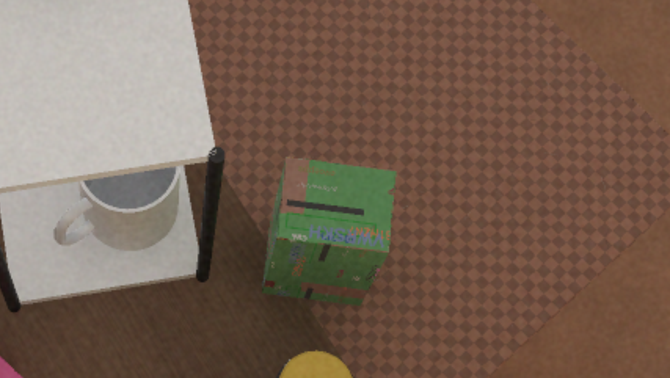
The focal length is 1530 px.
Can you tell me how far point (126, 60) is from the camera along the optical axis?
3.441ft

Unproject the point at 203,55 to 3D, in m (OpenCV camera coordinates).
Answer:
(-0.121, -0.123, 1.401)

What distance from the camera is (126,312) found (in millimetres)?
1318

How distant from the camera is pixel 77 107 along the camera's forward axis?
1.03 metres

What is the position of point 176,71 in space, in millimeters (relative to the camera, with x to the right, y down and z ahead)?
(-109, -81, 1050)

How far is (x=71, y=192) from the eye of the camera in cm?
133.4

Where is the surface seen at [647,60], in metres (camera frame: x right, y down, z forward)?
(0.432, -0.178, 2.169)

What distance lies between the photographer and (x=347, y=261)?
1.22 meters

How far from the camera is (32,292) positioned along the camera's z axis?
1.30 m

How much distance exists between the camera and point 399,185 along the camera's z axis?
54.45 inches

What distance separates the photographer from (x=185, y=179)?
53.14 inches

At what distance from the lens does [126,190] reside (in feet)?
4.38
